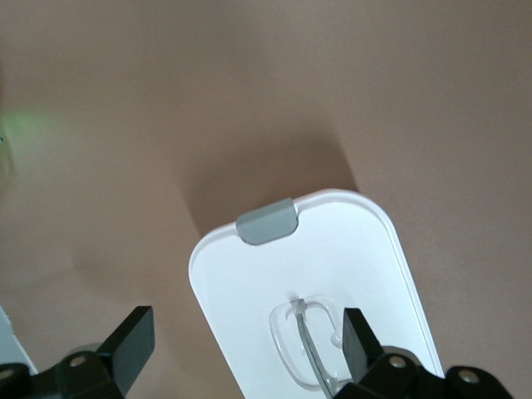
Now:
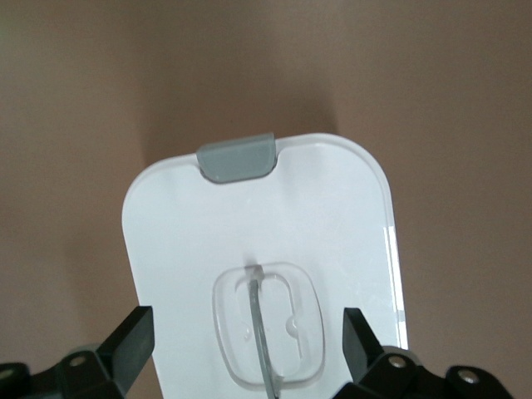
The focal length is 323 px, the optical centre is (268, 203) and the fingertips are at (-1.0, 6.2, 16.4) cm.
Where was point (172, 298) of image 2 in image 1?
[240, 332]
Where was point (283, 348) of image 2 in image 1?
[332, 357]
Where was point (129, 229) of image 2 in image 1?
[197, 288]
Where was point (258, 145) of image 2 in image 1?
[282, 213]
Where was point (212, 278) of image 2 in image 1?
[267, 314]
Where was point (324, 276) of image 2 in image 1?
[353, 299]
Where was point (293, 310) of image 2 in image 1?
[334, 327]
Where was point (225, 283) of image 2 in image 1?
[278, 316]
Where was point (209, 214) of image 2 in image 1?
[254, 268]
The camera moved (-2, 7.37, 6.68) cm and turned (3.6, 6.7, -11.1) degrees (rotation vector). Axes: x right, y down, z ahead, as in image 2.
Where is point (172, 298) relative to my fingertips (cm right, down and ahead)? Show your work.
Match in image 1: (240, 332)
Lens distortion: small
Without the rotation = (240, 332) rotated by (-3.6, -6.7, 11.1) degrees = (172, 347)
Shift in y = 347 - 298 = 49 px
Pixels from centre = 347 - 203 = 144 px
Depth = (focal length · move down - pixels from centre · move ahead) / shift = (323 · 7.37 - 144 · 6.68) / 49 = (2380.51 - 961.92) / 49 = 1418.59 / 49 = 29.0 cm
Right of the camera = (x - centre x) · depth / focal length = (172 - 268) · 29.0 / 323 = -8.6 cm
Down from the camera = (y - centre y) · depth / focal length = (298 - 203) · 29.0 / 323 = 8.5 cm
Offset = (right, down, depth) - fingertips = (-8.6, 8.5, 29.0) - (-1.0, 6.2, 16.4) = (-7.6, 2.3, 12.6) cm
Is that point where the fingertips would close? no
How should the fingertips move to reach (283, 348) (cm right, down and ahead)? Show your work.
Match in image 1: (332, 357)
Lens distortion: small
Without the rotation = (332, 357) rotated by (-3.6, -6.7, 11.1) degrees = (262, 387)
Shift in y = 387 - 348 = 39 px
Pixels from centre = 387 - 203 = 184 px
Depth = (focal length · move down - pixels from centre · move ahead) / shift = (323 · 7.37 - 184 · 6.68) / 39 = (2380.51 - 1229.12) / 39 = 1151.39 / 39 = 29.5 cm
Right of the camera ≈ 1.4 cm
Down from the camera ≈ 13.4 cm
Offset = (right, down, depth) - fingertips = (1.4, 13.4, 29.5) - (-1.0, 6.2, 16.4) = (2.4, 7.2, 13.1) cm
Is that point where the fingertips would close? no
